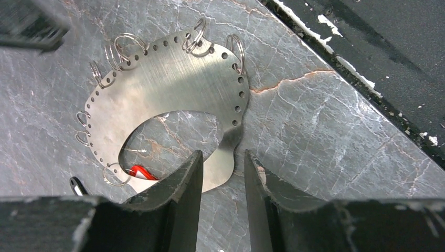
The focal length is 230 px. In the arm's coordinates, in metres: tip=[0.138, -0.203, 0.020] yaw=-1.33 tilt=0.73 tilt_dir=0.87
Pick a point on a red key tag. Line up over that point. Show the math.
Red key tag: pixel (141, 171)
Where the gripper would land: (231, 148)
Gap right in the picture ≈ -0.089 m
Gap up in the picture ≈ -0.039 m
Picture right, in the arm's axes = (cos(yaw), sin(yaw)) = (cos(-1.33), sin(-1.33)) = (0.238, -0.971)
Picture up, in the arm's axes = (-sin(yaw), cos(yaw)) = (0.971, 0.238)
Move = gap right × picture right + gap up × picture up = -0.089 × (0.238, -0.971) + (-0.039) × (0.971, 0.238) = (-0.059, 0.077) m
Goal = tip + move = (0.138, -0.203) + (-0.059, 0.077) = (0.079, -0.126) m
Length of the move = √((-0.059)² + 0.077²) = 0.097 m
Lined up already (within 0.02 m)? 0.097 ≥ 0.02, so no
